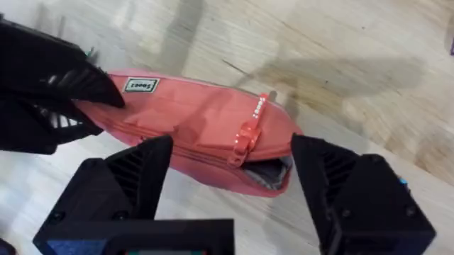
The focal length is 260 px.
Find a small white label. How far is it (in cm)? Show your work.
Position in the image: (137, 84)
Edges: (126, 84), (157, 85)
Size in pixels = √((157 − 126)² + (85 − 84)²) = 31 px
Actual size ≈ 3.2 cm
Depth = focal length × actual size / size in pixels = 260 × 3.2 / 31 = 26.8 cm
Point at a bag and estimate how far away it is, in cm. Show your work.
Position in the image: (230, 128)
Edges: (176, 169), (198, 81)
Size in pixels = √((198 − 176)² + (169 − 81)²) = 91 px
Actual size ≈ 9.0 cm
Depth = focal length × actual size / size in pixels = 260 × 9.0 / 91 = 25.7 cm
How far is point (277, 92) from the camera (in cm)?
28.7
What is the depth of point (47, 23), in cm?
31.9
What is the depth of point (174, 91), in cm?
25.7
